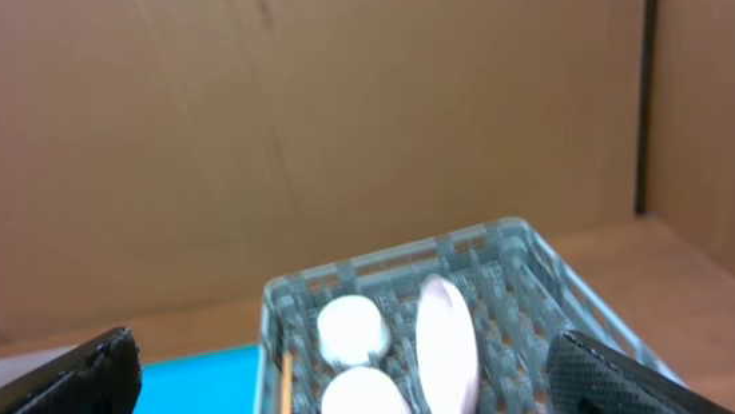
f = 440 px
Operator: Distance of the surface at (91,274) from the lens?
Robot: Somewhere near 90.6 centimeters.
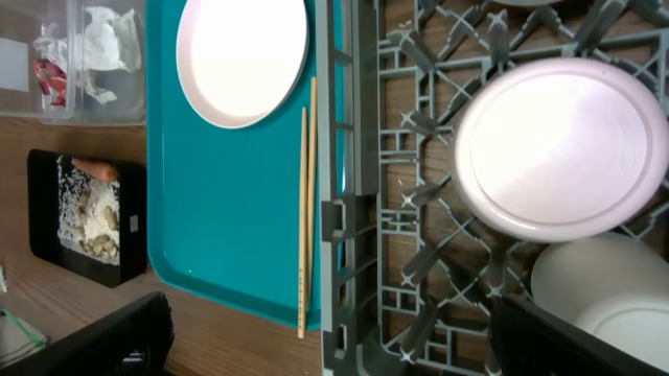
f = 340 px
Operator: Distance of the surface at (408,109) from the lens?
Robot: Somewhere near 30.2 centimeters.
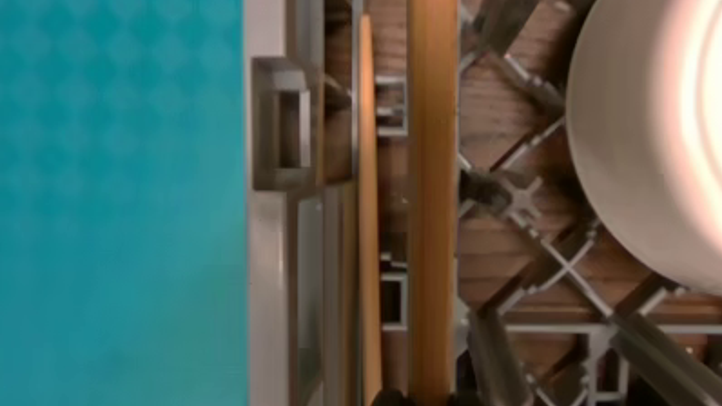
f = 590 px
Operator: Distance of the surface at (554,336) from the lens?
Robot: Somewhere near 22.1 centimeters.
